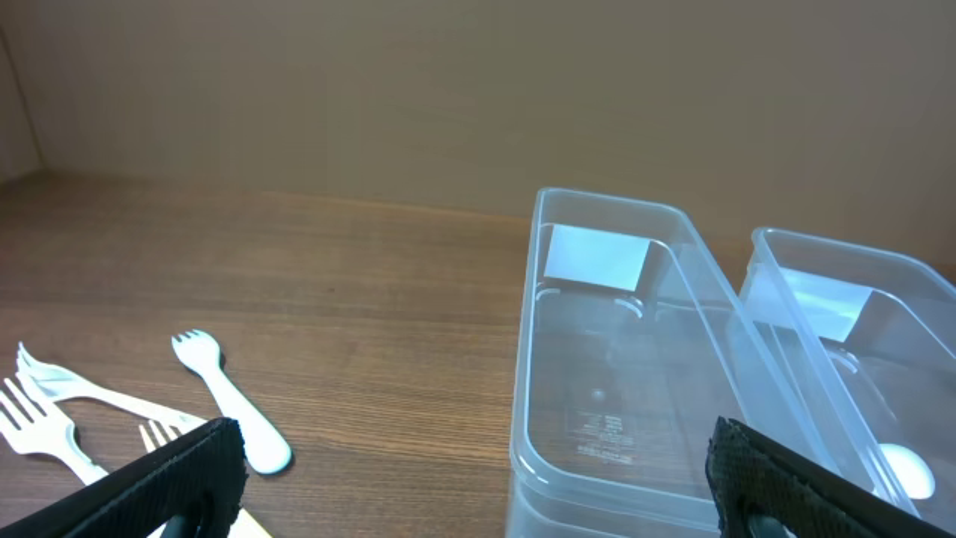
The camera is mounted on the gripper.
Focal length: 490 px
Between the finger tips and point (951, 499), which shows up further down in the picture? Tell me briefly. In the picture, point (951, 499) appears further down.
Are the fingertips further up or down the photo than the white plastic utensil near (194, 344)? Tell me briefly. In the photo, the fingertips appear further down.
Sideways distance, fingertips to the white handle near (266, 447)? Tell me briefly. Maybe 0.124 meters to the left.
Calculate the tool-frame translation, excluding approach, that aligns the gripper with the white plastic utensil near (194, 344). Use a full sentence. The gripper should go 0.207 meters to the left and 0.131 meters down.
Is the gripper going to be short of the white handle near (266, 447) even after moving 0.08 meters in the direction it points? Yes.
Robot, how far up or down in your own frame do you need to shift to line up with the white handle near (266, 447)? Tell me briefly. It's 0.145 meters down.
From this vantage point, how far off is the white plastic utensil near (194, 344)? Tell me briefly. Looks like 0.351 meters.
